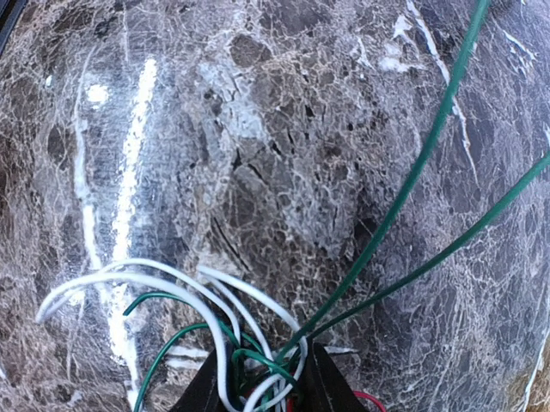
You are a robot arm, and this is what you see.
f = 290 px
### From the camera's point of view, is the surface at (455, 286) or the surface at (27, 324) farther away?
[1] the surface at (27, 324)
[2] the surface at (455, 286)
[2]

### need distance the surface at (170, 57) to the surface at (455, 286)
[1] 25 cm
[2] 16 cm
[2]

### Distance, the surface at (253, 305) to the surface at (378, 149)?
[1] 14 cm
[2] 26 cm
[3] 4 cm
[4] 8 cm
[4]

